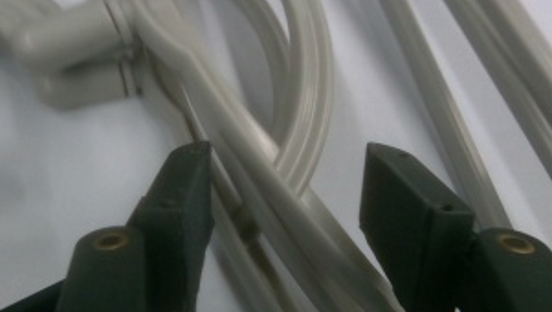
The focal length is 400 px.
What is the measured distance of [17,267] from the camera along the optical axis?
106mm

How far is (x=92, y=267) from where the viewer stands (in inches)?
2.23

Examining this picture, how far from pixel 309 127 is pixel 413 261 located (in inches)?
1.89

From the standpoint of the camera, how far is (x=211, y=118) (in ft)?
0.313

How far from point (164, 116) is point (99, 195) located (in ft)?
0.102

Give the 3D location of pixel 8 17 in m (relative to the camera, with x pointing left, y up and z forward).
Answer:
(0.083, 0.043, 0.116)

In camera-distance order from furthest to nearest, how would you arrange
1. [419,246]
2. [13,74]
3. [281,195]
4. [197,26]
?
[197,26]
[13,74]
[281,195]
[419,246]

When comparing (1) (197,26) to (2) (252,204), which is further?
(1) (197,26)

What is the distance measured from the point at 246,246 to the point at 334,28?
9.2 centimetres

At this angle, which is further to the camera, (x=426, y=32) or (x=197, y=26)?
(x=426, y=32)

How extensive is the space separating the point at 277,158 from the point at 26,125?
0.078 meters

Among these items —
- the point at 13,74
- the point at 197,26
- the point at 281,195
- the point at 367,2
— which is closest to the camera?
the point at 281,195

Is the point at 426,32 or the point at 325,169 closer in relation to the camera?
the point at 325,169

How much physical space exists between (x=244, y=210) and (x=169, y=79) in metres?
0.048

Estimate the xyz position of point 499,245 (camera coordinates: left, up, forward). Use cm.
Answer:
(-3.6, -1.4, 6.7)

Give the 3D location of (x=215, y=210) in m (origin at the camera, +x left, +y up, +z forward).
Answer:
(0.015, -0.014, 0.100)

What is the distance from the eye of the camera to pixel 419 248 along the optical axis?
0.242ft

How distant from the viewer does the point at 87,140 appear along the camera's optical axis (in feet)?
0.395

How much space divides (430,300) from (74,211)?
9.6 cm

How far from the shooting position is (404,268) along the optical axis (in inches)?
3.12

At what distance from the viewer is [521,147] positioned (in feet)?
0.530

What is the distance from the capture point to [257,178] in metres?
0.102

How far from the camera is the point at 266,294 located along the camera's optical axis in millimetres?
115
